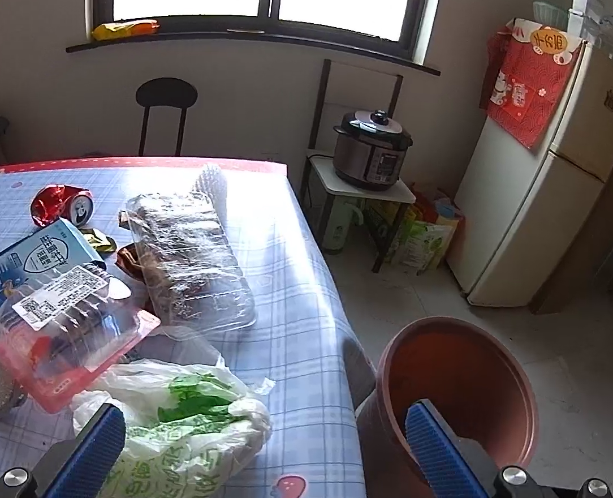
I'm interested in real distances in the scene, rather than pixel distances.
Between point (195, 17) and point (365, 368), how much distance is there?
1.458 meters

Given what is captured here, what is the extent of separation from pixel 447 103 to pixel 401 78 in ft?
0.912

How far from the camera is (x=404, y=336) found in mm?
439

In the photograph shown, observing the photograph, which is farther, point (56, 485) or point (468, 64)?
point (468, 64)

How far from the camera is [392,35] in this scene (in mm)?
1440

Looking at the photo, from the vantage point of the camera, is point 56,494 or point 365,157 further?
point 365,157

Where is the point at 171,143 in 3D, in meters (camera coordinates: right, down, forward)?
(-0.570, -0.479, 1.400)

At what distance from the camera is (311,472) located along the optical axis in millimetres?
231

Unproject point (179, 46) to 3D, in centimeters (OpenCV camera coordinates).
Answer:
(-45.8, -81.9, 114.2)

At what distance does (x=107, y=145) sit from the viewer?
4.328ft

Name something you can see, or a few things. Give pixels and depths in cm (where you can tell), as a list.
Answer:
- pink-edged clamshell [79,335]: 22.5 cm
- long clear plastic tray [192,262]
- brown bin [463,398]: 49.2 cm
- white-and-green plastic bag [181,437]: 20.1 cm

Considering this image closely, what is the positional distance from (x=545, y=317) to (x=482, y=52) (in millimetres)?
1469

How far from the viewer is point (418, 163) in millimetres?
1722

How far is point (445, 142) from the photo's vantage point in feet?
5.440

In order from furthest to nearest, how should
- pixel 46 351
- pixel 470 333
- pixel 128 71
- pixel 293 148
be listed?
pixel 293 148
pixel 128 71
pixel 470 333
pixel 46 351

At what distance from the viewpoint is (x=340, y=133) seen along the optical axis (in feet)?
4.083

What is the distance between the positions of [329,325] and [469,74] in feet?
5.366

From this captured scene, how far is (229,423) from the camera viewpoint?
225 millimetres
